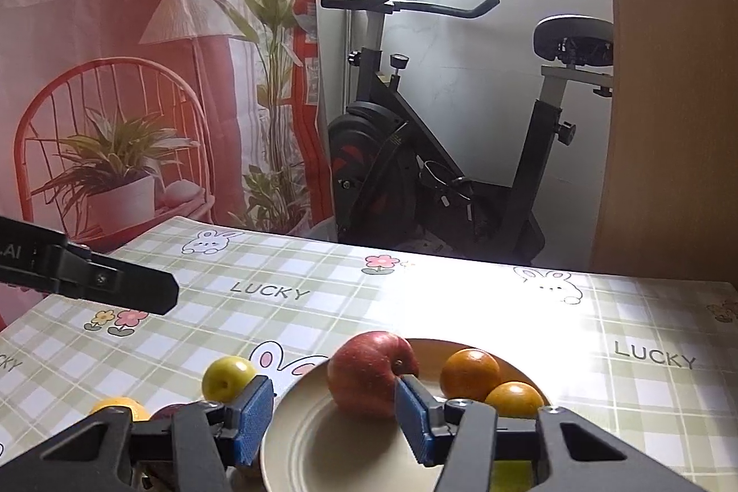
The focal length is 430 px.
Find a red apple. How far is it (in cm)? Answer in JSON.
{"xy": [364, 370], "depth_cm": 27.3}
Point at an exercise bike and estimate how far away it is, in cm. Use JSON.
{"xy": [402, 193], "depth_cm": 125.3}
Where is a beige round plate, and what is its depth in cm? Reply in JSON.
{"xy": [320, 452], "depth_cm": 27.6}
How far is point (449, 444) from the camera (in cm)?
9.4
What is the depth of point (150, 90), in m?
0.720
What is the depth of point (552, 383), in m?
0.308
